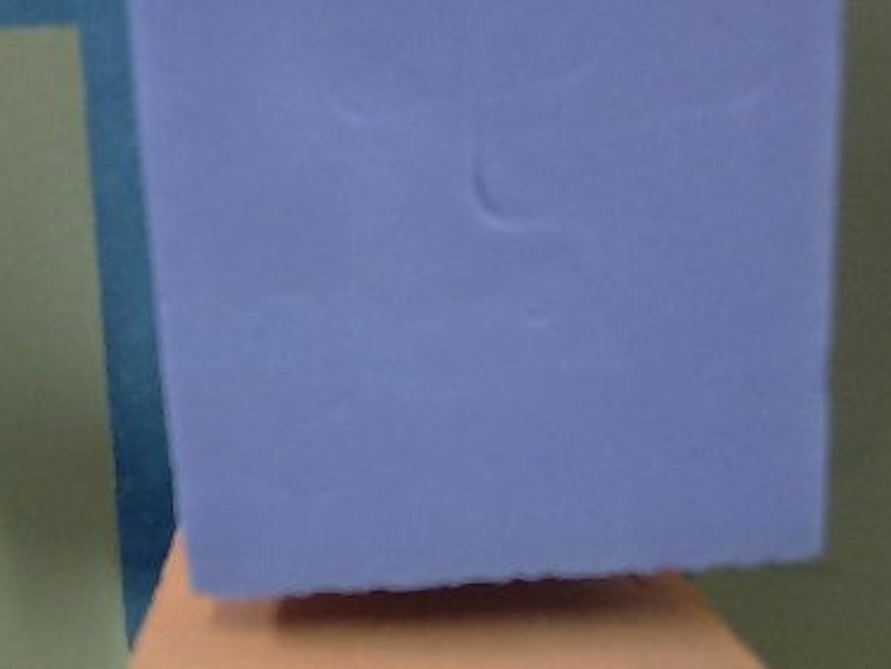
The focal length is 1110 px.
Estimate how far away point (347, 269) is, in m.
0.089
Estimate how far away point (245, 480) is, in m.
0.094
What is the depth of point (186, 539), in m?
0.096
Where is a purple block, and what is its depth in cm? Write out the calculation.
Pixel: (491, 136)
Endpoints: (154, 257), (832, 202)
Size in pixels = sqrt((832 - 154)^2 + (257 - 202)^2) = 680 px
Physical size ≈ 5.4 cm
Depth = focal length * physical size / size in pixels = 1110 * 5.4 / 680 = 8.8 cm
